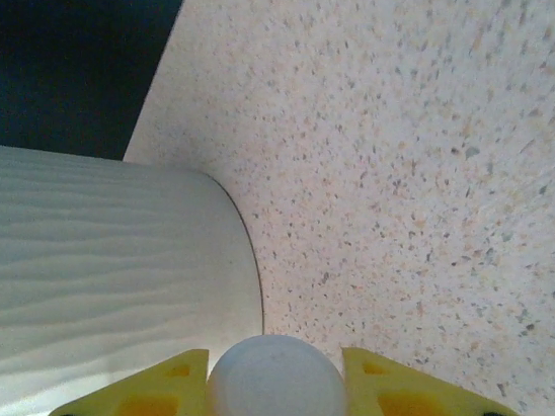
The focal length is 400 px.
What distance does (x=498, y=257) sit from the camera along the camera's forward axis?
5.92 inches

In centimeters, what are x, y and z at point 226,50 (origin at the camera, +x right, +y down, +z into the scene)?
(-3.9, -11.8, 30.2)

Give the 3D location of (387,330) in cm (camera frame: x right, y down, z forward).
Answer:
(5.3, 5.9, 19.0)

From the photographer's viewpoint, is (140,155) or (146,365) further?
(140,155)

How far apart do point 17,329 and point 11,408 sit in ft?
0.11

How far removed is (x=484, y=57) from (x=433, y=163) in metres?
0.04

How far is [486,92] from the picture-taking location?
15.4cm

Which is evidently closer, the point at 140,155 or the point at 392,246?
the point at 392,246

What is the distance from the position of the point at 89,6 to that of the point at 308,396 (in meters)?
0.37

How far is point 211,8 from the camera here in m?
0.32

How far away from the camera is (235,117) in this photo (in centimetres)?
29.4

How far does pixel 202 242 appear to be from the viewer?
255 mm

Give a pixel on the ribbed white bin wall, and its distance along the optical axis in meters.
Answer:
(77, 252), 0.203 meters

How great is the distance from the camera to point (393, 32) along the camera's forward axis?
0.19 m

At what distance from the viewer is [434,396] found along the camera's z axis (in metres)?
0.07

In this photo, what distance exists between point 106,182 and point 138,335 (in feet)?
0.31

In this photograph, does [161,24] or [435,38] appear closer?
[435,38]

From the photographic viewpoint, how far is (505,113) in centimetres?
14.9
